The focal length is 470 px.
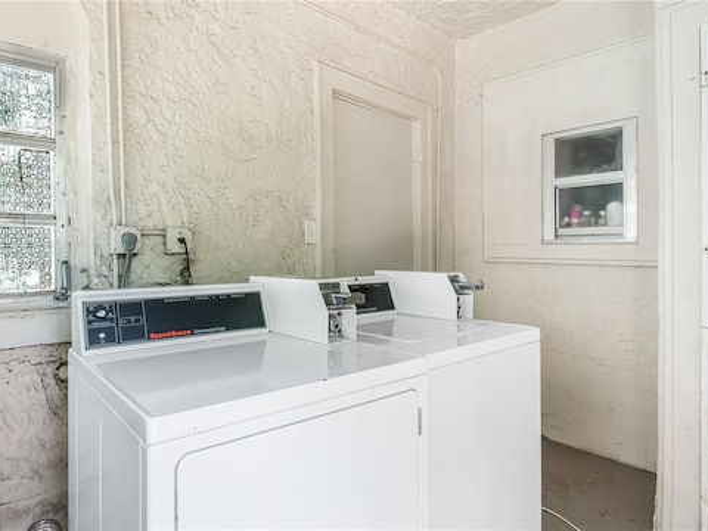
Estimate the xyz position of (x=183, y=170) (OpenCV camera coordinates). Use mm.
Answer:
(-694, -387, 1858)

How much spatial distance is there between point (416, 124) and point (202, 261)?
1.71 metres

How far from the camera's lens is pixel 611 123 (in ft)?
8.50

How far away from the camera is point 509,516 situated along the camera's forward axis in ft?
5.14

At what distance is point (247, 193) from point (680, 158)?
5.74 feet

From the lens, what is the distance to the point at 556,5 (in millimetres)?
2774

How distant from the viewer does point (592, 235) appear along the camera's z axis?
8.83 feet

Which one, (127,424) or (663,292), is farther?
(663,292)

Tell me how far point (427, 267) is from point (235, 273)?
4.53ft

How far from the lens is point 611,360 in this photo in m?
2.65

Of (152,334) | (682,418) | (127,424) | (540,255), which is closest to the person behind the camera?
(127,424)

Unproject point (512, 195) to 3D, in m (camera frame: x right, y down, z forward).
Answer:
(0.98, -0.43, 2.95)

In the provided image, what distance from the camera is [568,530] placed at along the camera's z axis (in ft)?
6.75

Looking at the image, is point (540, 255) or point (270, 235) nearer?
point (270, 235)

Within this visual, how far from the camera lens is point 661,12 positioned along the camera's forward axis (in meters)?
1.91

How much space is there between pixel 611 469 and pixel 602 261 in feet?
3.64

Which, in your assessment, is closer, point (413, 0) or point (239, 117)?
point (239, 117)

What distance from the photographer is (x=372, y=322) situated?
185 centimetres

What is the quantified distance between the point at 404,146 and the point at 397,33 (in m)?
0.66

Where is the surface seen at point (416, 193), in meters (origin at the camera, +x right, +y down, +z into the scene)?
(0.39, -0.45, 2.98)

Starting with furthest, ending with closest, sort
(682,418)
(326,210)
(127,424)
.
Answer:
(326,210), (682,418), (127,424)

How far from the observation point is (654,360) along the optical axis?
2.50m

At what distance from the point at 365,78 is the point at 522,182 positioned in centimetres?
114
